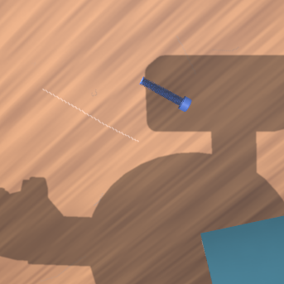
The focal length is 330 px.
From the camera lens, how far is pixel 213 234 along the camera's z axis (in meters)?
0.157

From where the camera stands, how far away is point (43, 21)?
136mm

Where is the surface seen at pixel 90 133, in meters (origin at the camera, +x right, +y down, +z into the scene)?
(-0.023, -0.004, 0.149)

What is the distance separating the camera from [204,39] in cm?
13.6

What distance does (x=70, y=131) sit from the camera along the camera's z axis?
149 millimetres

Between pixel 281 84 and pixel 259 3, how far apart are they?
35mm

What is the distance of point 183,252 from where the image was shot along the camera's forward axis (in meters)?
0.165

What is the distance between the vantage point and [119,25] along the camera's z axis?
0.135 metres

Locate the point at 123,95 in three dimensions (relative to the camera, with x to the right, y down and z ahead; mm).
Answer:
(-8, -21, 144)

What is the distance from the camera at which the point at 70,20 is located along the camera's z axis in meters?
0.136

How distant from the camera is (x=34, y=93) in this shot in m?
0.145

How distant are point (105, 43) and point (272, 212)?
0.362 ft
